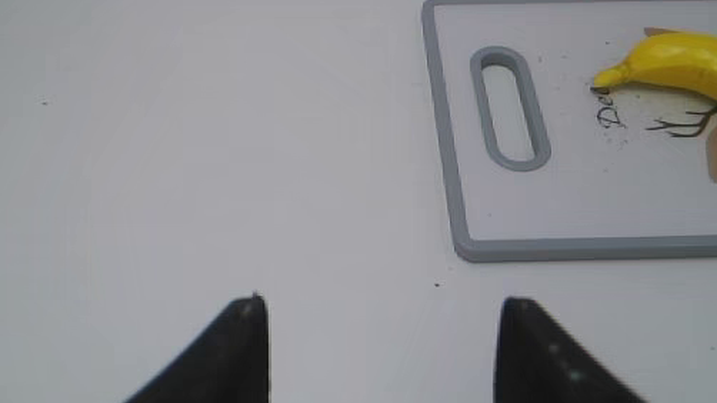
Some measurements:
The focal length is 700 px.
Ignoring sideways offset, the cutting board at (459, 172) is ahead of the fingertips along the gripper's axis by 30 cm.
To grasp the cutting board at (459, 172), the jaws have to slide right.
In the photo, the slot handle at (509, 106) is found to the right of the gripper.
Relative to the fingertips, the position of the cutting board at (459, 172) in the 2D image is higher.
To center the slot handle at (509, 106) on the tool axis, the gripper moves 9 cm right and 5 cm down.
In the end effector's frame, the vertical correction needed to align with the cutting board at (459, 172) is 8 cm down.
